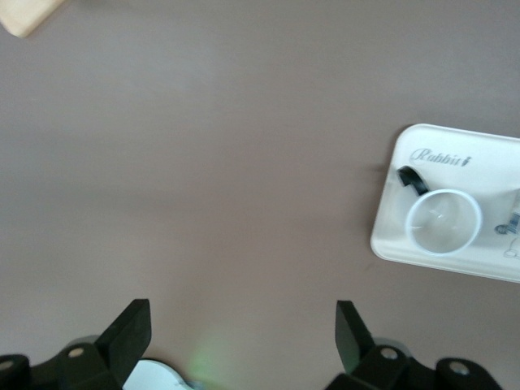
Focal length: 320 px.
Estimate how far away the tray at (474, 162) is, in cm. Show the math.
Real size ≈ 22.4 cm
Edges: (443, 269), (466, 131)
Size in pixels = √((466 − 443)² + (269 − 131)²) = 140 px
Depth = focal length × real size / size in pixels = 320 × 22.4 / 140 = 51.2 cm
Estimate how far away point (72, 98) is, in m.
0.506
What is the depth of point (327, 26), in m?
0.446
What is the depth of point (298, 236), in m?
0.532
